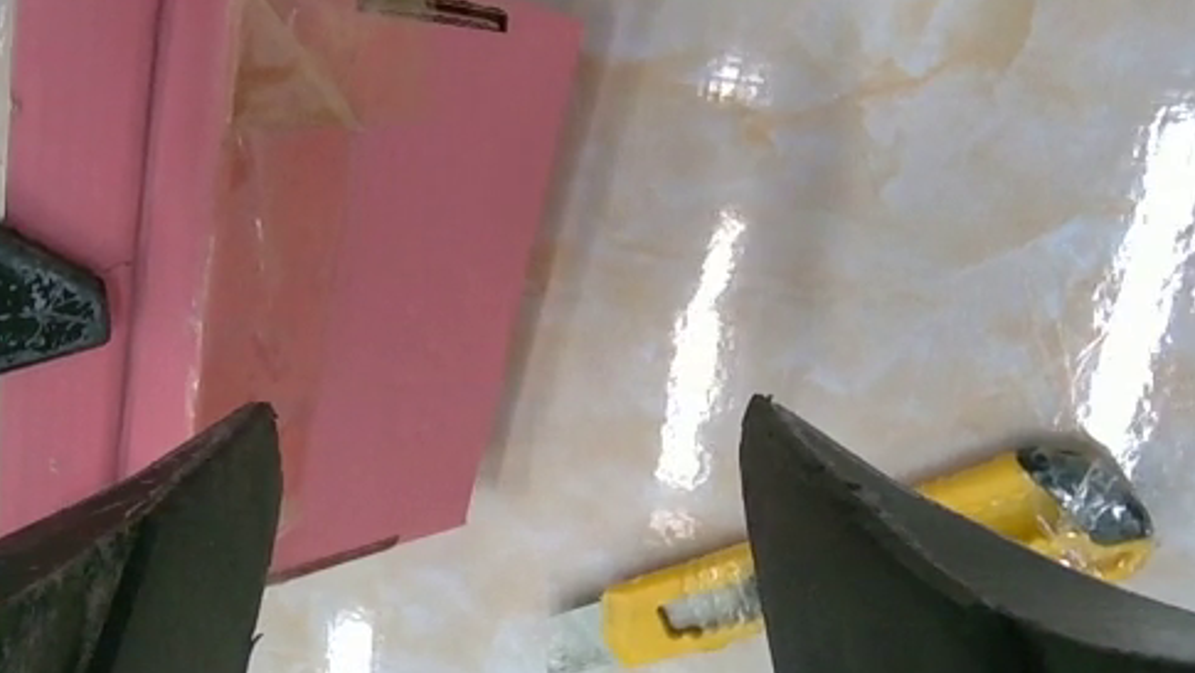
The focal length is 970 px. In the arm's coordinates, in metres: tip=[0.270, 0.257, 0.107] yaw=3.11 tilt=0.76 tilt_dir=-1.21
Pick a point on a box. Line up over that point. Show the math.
Box: pixel (296, 159)
Spot straight below the gripper: (650, 309)
Gap right in the image ≈ -0.047 m
Gap up in the image ≈ 0.039 m
Image right, in the arm's axes = (cos(yaw), sin(yaw)) = (cos(3.11), sin(3.11)) = (-1.000, 0.032)
Image up, in the arm's axes = (-sin(yaw), cos(yaw)) = (-0.032, -1.000)
Move = gap right × image right + gap up × image up = -0.047 × (-1.000, 0.032) + 0.039 × (-0.032, -1.000) = (0.046, -0.041) m
Goal = tip + move = (0.270, 0.257) + (0.046, -0.041) = (0.316, 0.216) m
Distance to move = √(0.046² + (-0.041)²) = 0.062 m
Lined up before moving (within 0.02 m)? 0.062 ≥ 0.02, so no
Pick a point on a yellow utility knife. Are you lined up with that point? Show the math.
Yellow utility knife: pixel (1063, 504)
Spot straight below the gripper: (650, 309)
Gap right in the image ≈ 0.093 m
Gap up in the image ≈ -0.034 m
Image right, in the arm's axes = (cos(yaw), sin(yaw)) = (cos(3.11), sin(3.11)) = (-1.000, 0.032)
Image up, in the arm's axes = (-sin(yaw), cos(yaw)) = (-0.032, -1.000)
Move = gap right × image right + gap up × image up = 0.093 × (-1.000, 0.032) + (-0.034) × (-0.032, -1.000) = (-0.092, 0.037) m
Goal = tip + move = (0.270, 0.257) + (-0.092, 0.037) = (0.178, 0.294) m
Distance to move = √((-0.092)² + 0.037²) = 0.099 m
Lined up (within 0.02 m)? 0.099 ≥ 0.02, so no
